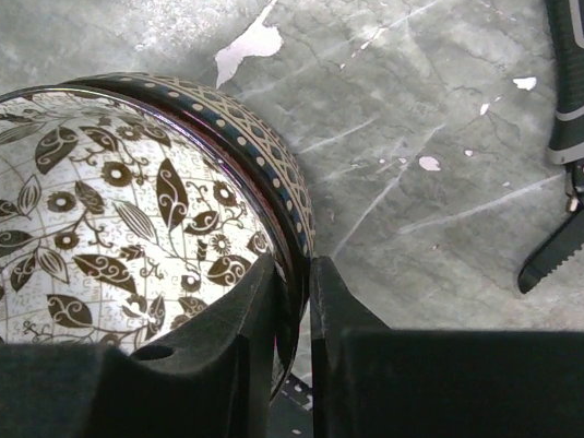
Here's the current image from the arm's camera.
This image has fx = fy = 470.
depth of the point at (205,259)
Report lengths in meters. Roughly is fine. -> 0.18 meters.
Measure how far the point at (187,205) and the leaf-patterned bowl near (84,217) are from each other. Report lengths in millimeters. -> 37 millimeters.
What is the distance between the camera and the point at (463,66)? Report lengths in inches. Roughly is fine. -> 6 inches.
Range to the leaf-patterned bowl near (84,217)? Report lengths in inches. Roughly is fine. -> 7 inches.
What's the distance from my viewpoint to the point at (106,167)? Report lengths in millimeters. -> 168 millimeters.
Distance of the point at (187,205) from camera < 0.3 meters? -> Yep.
